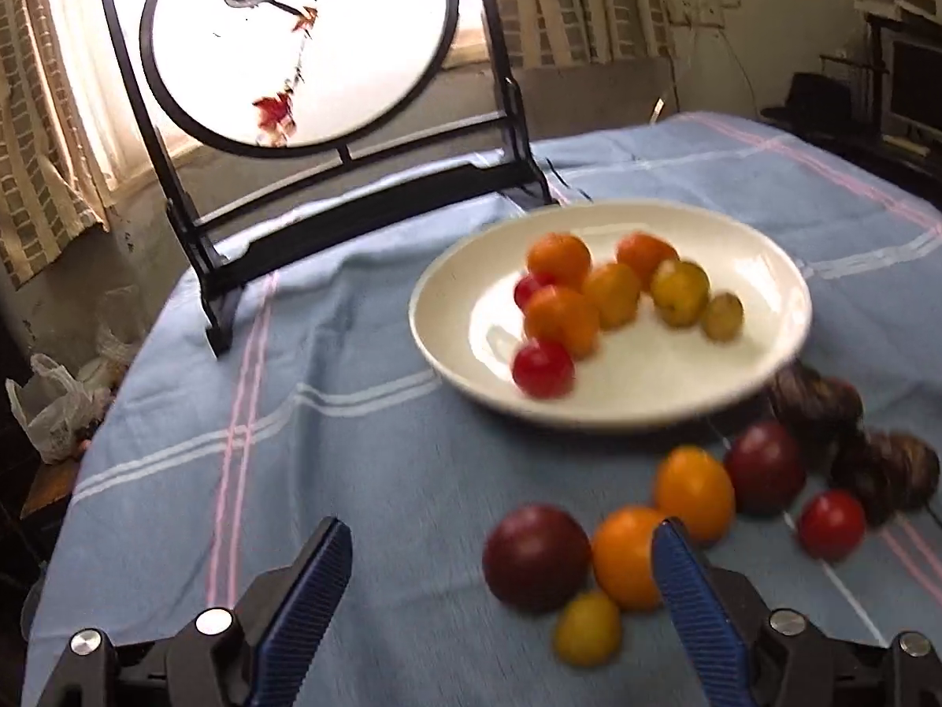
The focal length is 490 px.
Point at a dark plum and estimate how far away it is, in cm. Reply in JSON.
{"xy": [535, 557], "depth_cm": 16.3}
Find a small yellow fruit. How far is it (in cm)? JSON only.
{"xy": [587, 628], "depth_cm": 15.1}
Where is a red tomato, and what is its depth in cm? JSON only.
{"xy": [831, 523], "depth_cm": 15.5}
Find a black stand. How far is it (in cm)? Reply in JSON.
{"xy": [303, 17], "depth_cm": 30.1}
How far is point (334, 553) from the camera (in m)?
0.104
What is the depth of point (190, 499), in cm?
25.4
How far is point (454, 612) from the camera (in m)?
0.184
